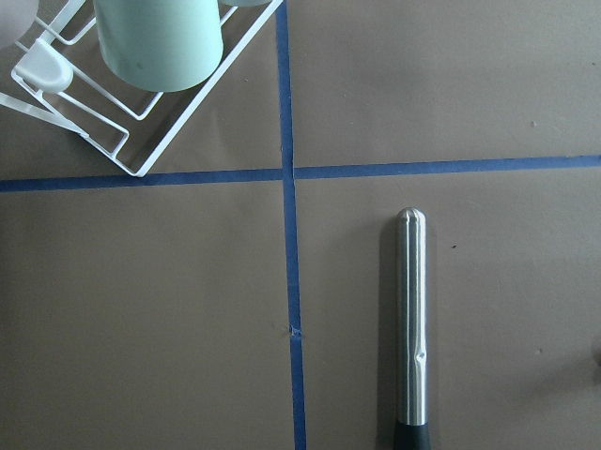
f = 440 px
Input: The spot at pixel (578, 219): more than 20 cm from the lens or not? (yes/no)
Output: Yes.
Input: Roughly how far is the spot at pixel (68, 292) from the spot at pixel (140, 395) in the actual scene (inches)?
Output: 4.1 in.
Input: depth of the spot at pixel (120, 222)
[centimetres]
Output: 35.8 cm.
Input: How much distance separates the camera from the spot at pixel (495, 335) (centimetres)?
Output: 36.6 cm.
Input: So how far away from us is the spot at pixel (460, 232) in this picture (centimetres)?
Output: 36.4 cm.
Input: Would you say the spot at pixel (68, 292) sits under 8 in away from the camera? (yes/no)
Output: No.
